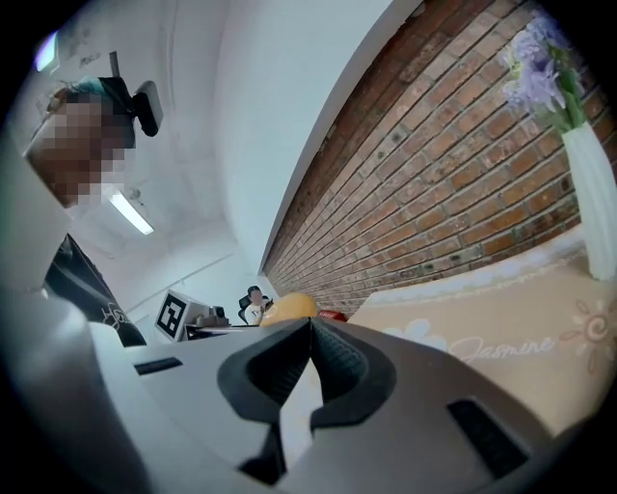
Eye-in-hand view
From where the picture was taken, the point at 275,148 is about 681 millimeters away.
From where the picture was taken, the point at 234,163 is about 1246 millimeters away.
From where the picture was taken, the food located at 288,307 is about 182 millimeters away.
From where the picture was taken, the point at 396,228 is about 542 millimeters away.
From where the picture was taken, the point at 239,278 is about 2963 millimeters away.
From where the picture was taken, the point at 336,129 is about 529 millimeters away.
